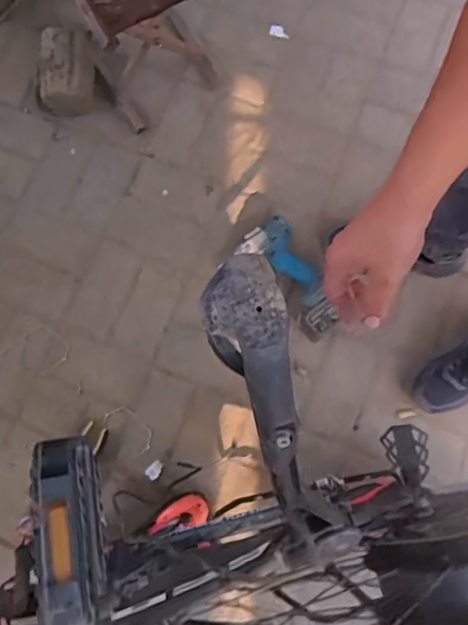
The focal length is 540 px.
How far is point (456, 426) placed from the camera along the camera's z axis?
3.418 feet

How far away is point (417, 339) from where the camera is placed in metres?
1.07

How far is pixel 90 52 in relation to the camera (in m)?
1.02

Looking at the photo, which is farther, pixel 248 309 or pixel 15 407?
pixel 15 407

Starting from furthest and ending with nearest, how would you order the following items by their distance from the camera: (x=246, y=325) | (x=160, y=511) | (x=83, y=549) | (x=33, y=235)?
(x=33, y=235) > (x=160, y=511) > (x=83, y=549) > (x=246, y=325)

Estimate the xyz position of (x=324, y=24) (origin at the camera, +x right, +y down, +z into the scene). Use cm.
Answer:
(19.2, -61.6, 112.6)

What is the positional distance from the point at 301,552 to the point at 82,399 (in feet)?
2.18

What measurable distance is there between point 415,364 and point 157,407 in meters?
0.49

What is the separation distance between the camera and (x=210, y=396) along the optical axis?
1.04 m

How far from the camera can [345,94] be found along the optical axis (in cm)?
111.5

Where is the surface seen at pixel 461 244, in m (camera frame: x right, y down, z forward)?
(0.379, -0.117, 0.927)

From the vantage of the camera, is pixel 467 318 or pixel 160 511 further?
pixel 467 318

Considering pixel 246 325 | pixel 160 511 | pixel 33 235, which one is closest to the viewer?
pixel 246 325

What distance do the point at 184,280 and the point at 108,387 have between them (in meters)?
0.25

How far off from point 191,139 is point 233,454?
0.63 metres

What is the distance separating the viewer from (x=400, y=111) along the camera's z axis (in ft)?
3.59

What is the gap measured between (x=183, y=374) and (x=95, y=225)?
353 millimetres

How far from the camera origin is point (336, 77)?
3.684 feet

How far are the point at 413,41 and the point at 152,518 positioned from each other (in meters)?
1.08

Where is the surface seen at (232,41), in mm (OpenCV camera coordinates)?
(-3, -604, 1167)

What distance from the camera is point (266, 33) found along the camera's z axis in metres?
1.18

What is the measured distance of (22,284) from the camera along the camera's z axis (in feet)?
3.45

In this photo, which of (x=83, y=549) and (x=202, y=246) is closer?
(x=83, y=549)
